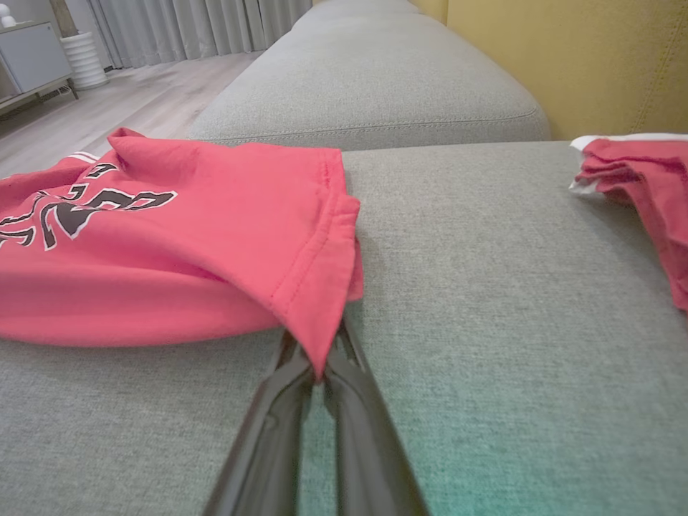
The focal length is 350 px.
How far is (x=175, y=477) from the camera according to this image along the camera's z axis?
106 millimetres

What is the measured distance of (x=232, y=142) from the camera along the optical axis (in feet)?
1.673

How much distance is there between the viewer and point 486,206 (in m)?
0.222

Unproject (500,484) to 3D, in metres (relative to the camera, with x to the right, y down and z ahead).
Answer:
(0.047, 0.068, 0.103)

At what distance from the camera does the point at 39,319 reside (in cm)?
14.7

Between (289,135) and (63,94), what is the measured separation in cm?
311.2

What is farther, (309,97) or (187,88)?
(187,88)

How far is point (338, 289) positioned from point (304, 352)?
3.3 centimetres

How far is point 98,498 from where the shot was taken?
0.335ft

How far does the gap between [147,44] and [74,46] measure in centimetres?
79.9

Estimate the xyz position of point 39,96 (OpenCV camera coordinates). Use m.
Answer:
(-2.183, -1.170, 2.394)

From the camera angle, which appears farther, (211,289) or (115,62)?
(115,62)

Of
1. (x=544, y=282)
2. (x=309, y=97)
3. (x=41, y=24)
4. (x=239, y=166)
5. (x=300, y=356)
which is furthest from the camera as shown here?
(x=41, y=24)

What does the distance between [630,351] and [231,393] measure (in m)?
0.152

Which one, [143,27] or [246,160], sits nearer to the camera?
[246,160]

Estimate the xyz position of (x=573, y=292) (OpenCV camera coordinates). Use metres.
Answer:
(0.101, 0.015, 0.162)

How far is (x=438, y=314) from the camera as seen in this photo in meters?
0.153

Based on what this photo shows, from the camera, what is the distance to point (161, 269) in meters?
0.155

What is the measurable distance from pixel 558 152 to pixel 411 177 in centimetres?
13.0

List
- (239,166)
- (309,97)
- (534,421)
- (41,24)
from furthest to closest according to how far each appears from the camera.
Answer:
(41,24) → (309,97) → (239,166) → (534,421)

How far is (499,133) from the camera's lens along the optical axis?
49.4cm

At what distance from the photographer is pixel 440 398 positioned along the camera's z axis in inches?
4.90

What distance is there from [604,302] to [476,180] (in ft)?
0.401
